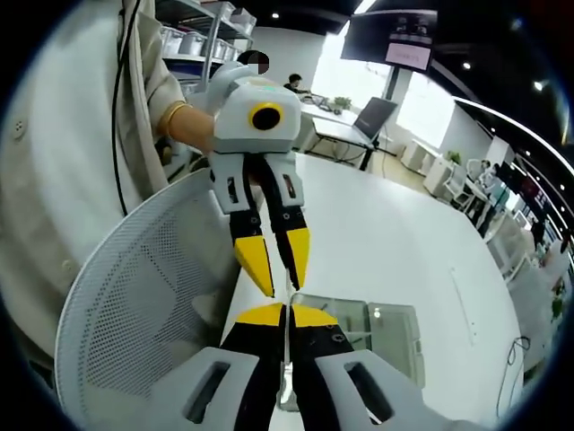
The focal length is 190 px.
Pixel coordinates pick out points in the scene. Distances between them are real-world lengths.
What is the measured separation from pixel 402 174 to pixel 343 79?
2553 millimetres

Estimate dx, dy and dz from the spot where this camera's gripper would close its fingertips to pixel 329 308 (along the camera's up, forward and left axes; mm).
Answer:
(-74, 138, -60)

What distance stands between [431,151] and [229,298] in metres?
5.044

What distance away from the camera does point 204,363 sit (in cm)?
4.7

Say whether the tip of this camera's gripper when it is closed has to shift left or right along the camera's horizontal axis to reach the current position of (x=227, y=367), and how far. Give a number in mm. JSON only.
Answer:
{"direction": "left", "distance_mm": 25}

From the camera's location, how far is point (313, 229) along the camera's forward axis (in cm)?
41.3

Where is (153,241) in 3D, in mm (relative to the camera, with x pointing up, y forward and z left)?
(-26, 180, 155)

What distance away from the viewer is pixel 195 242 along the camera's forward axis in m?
0.240

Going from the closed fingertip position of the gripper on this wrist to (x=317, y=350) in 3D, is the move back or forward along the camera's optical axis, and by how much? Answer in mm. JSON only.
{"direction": "back", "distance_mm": 65}

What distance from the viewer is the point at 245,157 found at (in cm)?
16.4

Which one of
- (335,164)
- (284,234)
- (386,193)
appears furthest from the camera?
(335,164)

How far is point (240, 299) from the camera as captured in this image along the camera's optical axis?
0.857 feet

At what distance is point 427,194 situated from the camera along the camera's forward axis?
2861 millimetres

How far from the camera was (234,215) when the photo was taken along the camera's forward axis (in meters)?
0.141

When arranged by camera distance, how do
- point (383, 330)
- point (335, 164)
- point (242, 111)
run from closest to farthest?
point (242, 111) → point (383, 330) → point (335, 164)

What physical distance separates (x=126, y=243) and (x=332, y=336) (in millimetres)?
203

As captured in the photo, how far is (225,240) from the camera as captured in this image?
0.297 m

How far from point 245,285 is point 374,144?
2.936 feet

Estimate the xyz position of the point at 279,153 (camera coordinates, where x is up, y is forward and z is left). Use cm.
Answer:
(6.4, 17.9, 0.8)

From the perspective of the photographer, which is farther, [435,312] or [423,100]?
[423,100]

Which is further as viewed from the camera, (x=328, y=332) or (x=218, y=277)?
(x=218, y=277)

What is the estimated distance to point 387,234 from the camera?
457mm

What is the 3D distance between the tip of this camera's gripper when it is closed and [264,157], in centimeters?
13.1

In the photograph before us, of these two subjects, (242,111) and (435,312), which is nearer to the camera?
(242,111)

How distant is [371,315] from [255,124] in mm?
293

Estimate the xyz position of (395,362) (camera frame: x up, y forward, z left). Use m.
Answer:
(-0.213, 0.188, -0.160)

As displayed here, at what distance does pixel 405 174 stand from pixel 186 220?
13.750ft
